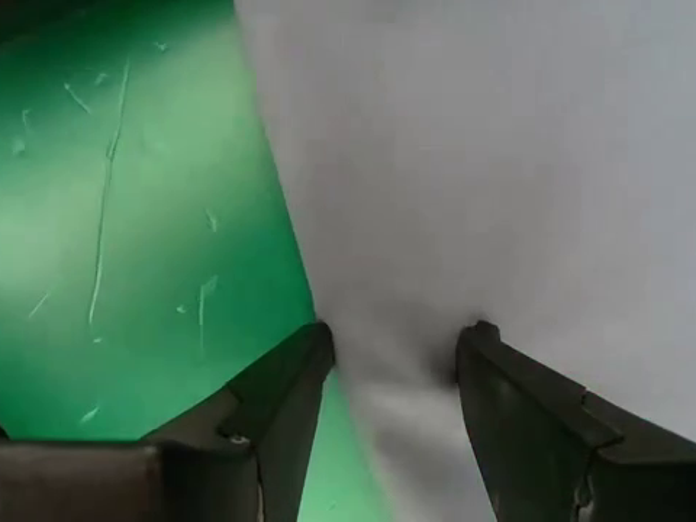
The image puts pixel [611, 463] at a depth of 5.3 centimetres.
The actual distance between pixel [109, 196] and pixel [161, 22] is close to 3.6 centimetres.
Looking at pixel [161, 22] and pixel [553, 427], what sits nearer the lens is pixel [553, 427].
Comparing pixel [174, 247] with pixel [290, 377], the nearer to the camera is pixel [290, 377].
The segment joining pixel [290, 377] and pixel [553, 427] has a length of 3.9 centimetres.
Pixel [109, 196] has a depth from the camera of 9.7 centimetres.
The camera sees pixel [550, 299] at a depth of 10.6 centimetres.
